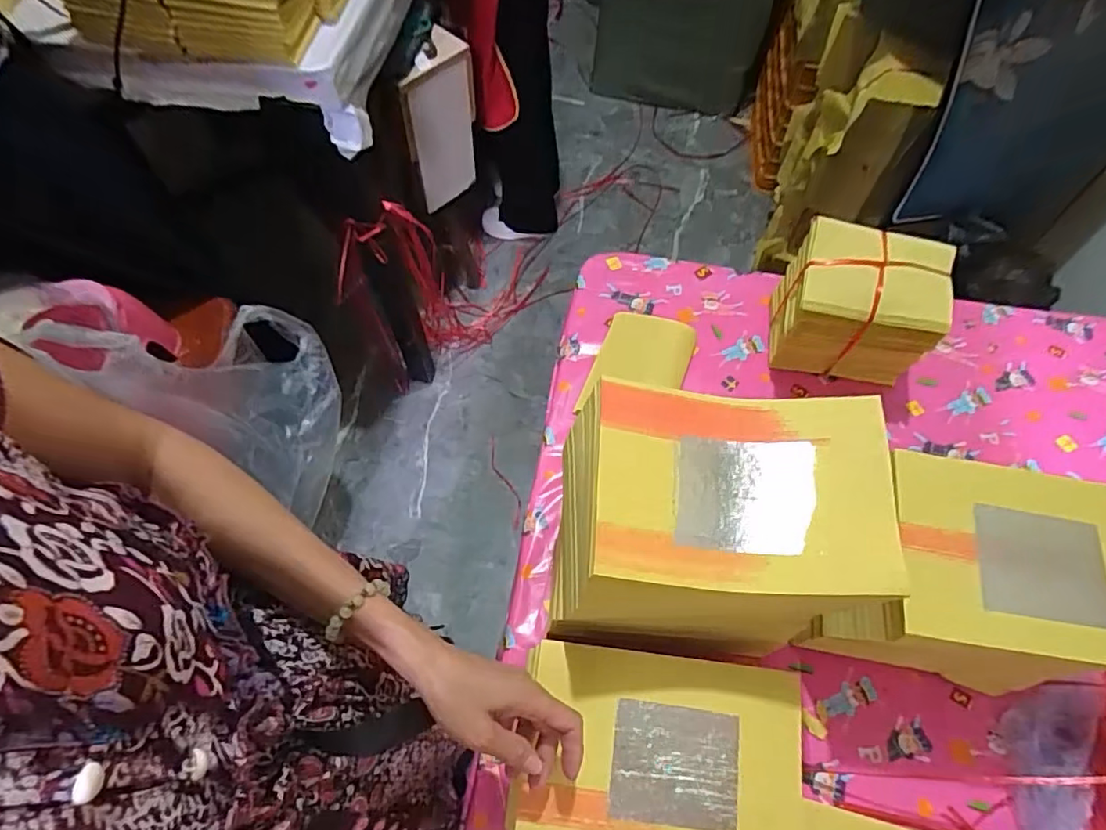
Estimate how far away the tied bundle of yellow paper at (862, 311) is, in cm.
71.0
